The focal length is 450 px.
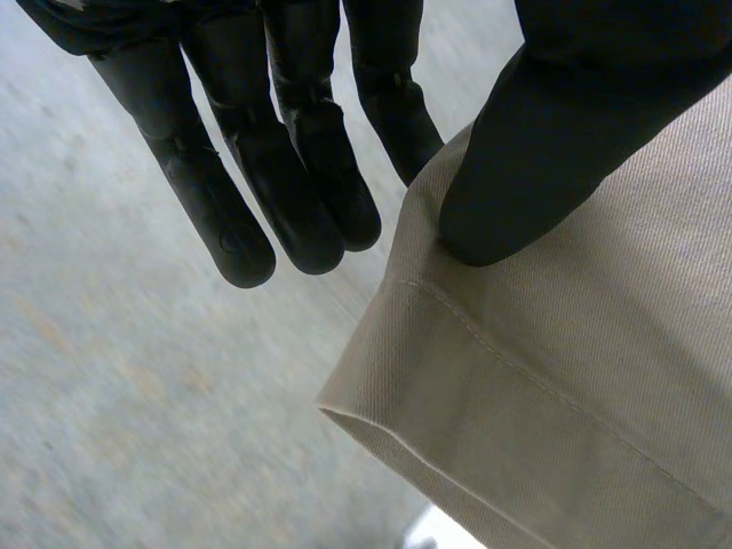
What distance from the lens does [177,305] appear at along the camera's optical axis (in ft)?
2.218

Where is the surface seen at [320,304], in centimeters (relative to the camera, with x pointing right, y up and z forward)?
(-7.5, -4.3, 72.9)

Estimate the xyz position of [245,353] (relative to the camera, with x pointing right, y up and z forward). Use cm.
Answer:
(-18.7, -11.6, 68.8)

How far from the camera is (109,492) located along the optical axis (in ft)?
2.015

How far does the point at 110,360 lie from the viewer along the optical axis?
642 mm

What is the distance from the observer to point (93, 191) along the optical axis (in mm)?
673

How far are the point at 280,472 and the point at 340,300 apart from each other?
0.279 meters

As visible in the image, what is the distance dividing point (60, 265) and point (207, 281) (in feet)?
0.675

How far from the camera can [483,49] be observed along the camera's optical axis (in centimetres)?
89.0

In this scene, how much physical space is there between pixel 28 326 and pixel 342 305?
45.0cm

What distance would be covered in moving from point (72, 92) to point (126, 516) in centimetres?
63.5

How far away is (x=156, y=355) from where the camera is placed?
25.87 inches

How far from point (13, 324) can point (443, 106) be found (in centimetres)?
78.0

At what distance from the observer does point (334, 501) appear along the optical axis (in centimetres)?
68.3

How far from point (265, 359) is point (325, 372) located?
0.311 ft

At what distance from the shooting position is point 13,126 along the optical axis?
661 millimetres

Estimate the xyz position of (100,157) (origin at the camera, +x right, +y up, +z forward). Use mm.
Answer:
(-410, 186, 684)

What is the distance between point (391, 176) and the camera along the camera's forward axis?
79.7 centimetres
